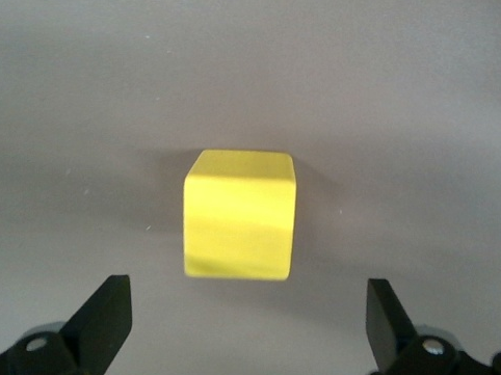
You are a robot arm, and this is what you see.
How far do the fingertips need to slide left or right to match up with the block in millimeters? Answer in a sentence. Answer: The lateral offset of the block from the gripper fingertips is 6 mm left.
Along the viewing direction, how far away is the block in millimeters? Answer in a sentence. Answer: The block has a depth from the camera of 178 mm.
